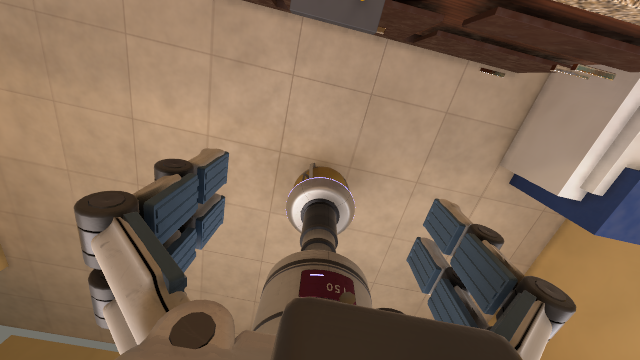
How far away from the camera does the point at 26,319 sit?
222.1 cm

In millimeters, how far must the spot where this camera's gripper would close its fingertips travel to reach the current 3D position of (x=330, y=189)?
1041

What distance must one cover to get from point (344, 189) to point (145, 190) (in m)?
1.154

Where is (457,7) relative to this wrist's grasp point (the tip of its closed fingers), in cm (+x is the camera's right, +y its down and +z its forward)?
(41.9, -54.8, 60.2)

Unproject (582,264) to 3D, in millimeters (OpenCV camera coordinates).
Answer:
(1630, 525, 1517)

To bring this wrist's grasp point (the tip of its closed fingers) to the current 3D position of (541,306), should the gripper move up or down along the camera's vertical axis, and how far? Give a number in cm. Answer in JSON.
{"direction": "down", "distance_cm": 2.1}

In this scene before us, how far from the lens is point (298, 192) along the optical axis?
3.970 feet

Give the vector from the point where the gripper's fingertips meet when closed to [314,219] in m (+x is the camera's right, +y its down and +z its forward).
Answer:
(-0.027, 0.154, 0.917)

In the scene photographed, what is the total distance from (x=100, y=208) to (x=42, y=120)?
7.163ft

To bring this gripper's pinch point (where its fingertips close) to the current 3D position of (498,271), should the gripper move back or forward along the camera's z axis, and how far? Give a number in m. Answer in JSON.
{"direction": "back", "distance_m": 0.057}

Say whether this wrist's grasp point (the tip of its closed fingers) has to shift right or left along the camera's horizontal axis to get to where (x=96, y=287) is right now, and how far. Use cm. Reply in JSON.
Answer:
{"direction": "left", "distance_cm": 7.5}

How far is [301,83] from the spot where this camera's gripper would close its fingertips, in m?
1.341

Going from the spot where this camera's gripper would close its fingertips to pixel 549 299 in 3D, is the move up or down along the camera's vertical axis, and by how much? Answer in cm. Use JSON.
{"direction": "down", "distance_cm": 2.0}

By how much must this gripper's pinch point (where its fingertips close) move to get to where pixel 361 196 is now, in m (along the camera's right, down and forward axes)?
(0.275, 0.092, 1.488)

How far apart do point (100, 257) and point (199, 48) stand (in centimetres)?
155.2

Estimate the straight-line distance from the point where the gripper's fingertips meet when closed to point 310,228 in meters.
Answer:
0.886

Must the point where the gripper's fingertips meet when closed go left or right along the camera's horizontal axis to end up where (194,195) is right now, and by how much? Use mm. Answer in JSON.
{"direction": "left", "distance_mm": 57}

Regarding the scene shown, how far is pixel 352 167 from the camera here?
155.6 cm

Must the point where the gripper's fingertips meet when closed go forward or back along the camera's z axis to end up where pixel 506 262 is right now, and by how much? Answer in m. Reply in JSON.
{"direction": "back", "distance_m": 0.052}

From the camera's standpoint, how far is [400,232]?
5.722ft
